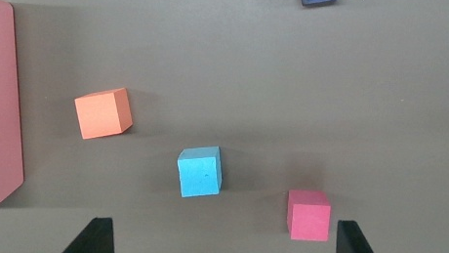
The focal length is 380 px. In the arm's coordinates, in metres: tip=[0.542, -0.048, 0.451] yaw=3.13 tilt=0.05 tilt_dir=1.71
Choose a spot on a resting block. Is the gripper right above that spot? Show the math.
Resting block: at (307, 205)
Going straight down, the gripper lands at: (242, 84)
Offset right in the picture ≈ 0.097 m
Offset up in the picture ≈ -0.183 m
Picture right, in the arm's axes = (cos(yaw), sin(yaw)) = (cos(3.13), sin(3.13)) = (-1.000, 0.012)
Picture up, in the arm's axes = (-sin(yaw), cos(yaw)) = (-0.012, -1.000)
Move = offset right × picture right + offset up × picture up = 0.097 × (-1.000, 0.012) + (-0.183) × (-0.012, -1.000) = (-0.095, 0.184) m
Goal = tip + move = (0.542, -0.048) + (-0.095, 0.184) = (0.447, 0.136) m
Distance to move = √((-0.095)² + 0.184²) = 0.207 m
Lined up (within 0.02 m)? 0.207 ≥ 0.02, so no
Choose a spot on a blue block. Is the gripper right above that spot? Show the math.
Blue block: at (199, 163)
Going straight down, the gripper lands at: (242, 84)
Offset right in the picture ≈ -0.067 m
Offset up in the picture ≈ -0.110 m
Picture right, in the arm's axes = (cos(yaw), sin(yaw)) = (cos(3.13), sin(3.13)) = (-1.000, 0.012)
Picture up, in the arm's axes = (-sin(yaw), cos(yaw)) = (-0.012, -1.000)
Move = offset right × picture right + offset up × picture up = -0.067 × (-1.000, 0.012) + (-0.110) × (-0.012, -1.000) = (0.068, 0.109) m
Goal = tip + move = (0.542, -0.048) + (0.068, 0.109) = (0.610, 0.061) m
Distance to move = √(0.068² + 0.109²) = 0.128 m
Lined up (within 0.02 m)? 0.128 ≥ 0.02, so no
